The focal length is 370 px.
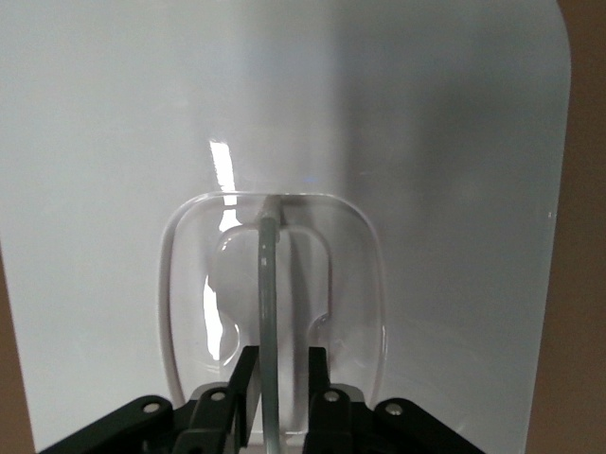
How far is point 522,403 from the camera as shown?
163mm

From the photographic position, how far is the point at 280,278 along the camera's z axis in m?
0.156

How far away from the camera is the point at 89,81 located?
14.3 cm

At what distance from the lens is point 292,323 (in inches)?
6.28

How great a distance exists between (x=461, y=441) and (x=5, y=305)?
189mm

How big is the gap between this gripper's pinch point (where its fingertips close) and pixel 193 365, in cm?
4.1

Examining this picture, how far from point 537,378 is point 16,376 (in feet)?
0.776

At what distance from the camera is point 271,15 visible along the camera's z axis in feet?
0.446

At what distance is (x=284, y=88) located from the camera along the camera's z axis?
14.1cm

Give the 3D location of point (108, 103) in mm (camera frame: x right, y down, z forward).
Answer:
(-78, -51, 144)

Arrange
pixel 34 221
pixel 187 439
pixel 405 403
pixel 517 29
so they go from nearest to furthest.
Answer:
pixel 187 439
pixel 405 403
pixel 517 29
pixel 34 221

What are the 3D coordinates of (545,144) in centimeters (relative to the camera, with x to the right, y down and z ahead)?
(9.3, -3.4, 14.1)

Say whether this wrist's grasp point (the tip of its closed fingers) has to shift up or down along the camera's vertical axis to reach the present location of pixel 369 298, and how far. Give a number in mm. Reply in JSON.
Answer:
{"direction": "up", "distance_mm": 34}

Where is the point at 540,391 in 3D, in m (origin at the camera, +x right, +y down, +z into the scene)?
(0.104, 0.071, 0.161)

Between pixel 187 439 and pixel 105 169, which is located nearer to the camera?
pixel 187 439

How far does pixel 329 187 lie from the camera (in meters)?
0.148

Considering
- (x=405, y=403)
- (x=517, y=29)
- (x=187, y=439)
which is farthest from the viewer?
(x=517, y=29)

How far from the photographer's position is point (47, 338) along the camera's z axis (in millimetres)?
165

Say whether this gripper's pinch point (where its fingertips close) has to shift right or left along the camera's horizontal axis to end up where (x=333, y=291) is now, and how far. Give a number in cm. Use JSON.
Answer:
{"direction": "right", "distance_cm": 2.2}

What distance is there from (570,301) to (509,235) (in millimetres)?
40

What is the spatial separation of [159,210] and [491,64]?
14.2 cm

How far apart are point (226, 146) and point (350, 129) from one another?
49 mm

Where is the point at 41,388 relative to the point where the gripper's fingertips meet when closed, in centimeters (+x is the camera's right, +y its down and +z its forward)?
(-11.3, 1.1, 0.5)

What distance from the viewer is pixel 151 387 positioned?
168 millimetres

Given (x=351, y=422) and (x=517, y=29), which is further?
(x=517, y=29)

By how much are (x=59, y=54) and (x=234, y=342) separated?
0.447ft
